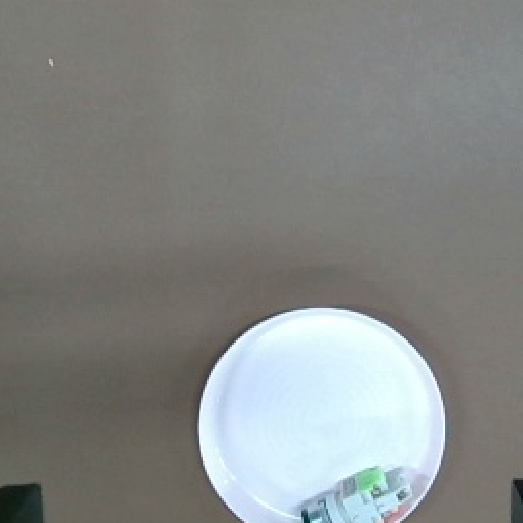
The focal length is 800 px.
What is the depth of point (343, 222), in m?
0.597
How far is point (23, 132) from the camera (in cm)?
59.3
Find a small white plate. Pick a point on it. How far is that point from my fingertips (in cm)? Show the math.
Where the fingertips would meet: pixel (278, 497), depth ≈ 16.4 cm
Small white plate: pixel (323, 394), depth ≈ 60.4 cm
Ahead = object depth − fingertip depth = 60.4 − 16.4 = 44.0 cm
Right of the fingertips ≈ 0.5 cm
Down from the fingertips ≈ 8.2 cm
Straight-line distance = √(ahead² + right² + down²) = √(44.0² + 0.5² + 8.2²) = 44.8 cm
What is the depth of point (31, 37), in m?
0.589
